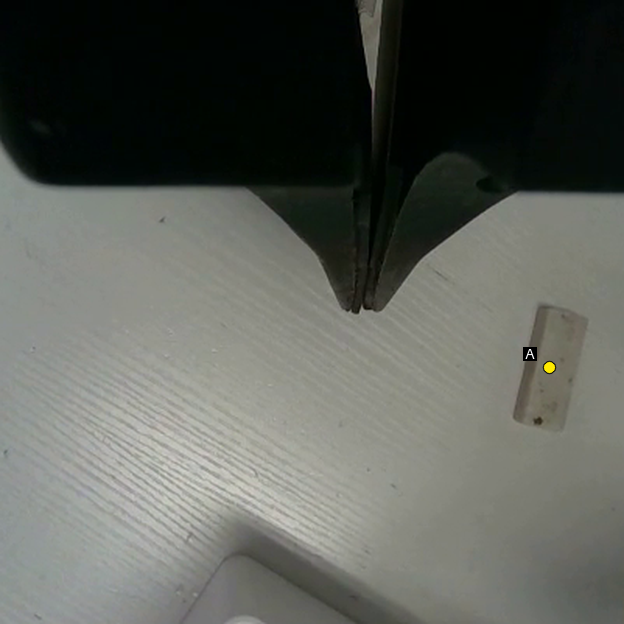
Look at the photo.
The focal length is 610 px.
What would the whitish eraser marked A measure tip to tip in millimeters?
55

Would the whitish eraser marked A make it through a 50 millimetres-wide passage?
yes

